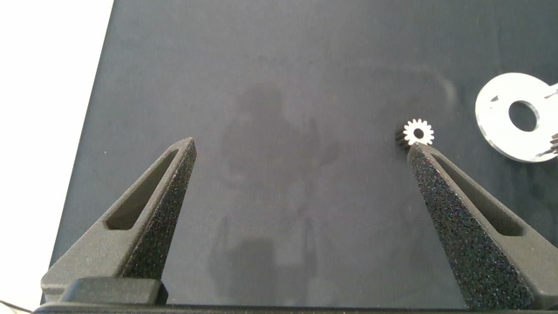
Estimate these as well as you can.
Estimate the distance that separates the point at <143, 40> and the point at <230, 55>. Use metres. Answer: Around 0.128m
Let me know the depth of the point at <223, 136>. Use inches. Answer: Around 15.2in
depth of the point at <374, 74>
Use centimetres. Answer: Around 42.4cm
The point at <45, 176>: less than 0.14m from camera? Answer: No
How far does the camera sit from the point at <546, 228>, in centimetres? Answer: Around 38.5cm
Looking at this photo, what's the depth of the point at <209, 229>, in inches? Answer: Around 14.0in
